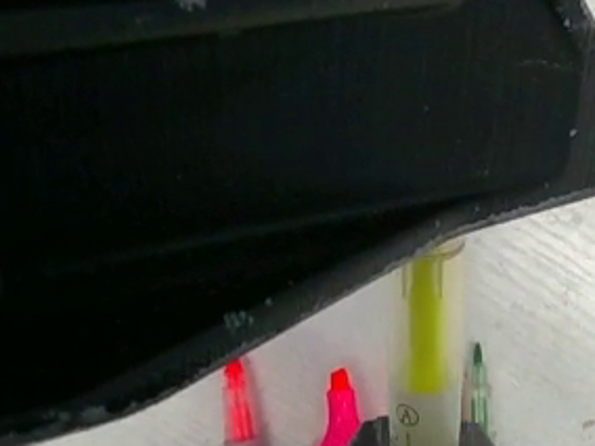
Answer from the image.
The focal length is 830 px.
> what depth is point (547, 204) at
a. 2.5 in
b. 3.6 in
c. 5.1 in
b
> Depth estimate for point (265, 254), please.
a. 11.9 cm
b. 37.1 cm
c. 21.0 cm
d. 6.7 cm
d
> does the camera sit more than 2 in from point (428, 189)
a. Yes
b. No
a
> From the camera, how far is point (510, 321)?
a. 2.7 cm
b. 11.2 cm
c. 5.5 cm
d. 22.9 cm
d
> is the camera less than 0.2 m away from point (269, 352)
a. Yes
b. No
b
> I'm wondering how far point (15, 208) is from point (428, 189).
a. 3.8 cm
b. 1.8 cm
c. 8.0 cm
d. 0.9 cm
a
